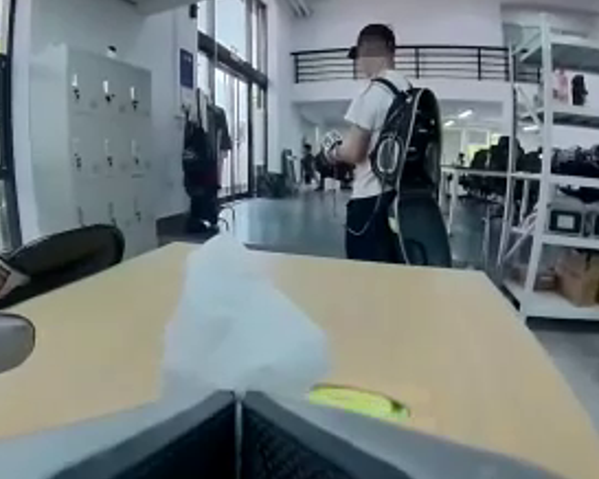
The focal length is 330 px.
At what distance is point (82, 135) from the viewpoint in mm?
1740

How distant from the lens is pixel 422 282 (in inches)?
33.06

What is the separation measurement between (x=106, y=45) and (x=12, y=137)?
1120mm

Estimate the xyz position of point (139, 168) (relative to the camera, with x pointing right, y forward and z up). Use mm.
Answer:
(-1214, 2306, 548)

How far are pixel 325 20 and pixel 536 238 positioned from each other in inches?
195.02

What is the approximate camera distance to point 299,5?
5001 mm

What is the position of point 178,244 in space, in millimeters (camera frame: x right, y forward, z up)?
(-409, 1079, -21)

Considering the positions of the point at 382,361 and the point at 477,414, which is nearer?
the point at 477,414

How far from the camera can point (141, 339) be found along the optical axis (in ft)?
1.681

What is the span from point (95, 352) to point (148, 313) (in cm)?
15.7

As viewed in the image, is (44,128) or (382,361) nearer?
(382,361)

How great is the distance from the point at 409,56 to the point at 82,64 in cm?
497.2

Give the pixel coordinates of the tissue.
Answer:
[235, 315]

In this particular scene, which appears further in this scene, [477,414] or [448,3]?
[448,3]

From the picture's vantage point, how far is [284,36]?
5269mm

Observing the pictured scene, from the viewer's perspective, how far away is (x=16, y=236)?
1.956 m

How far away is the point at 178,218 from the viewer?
3474mm

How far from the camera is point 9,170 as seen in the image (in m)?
1.814
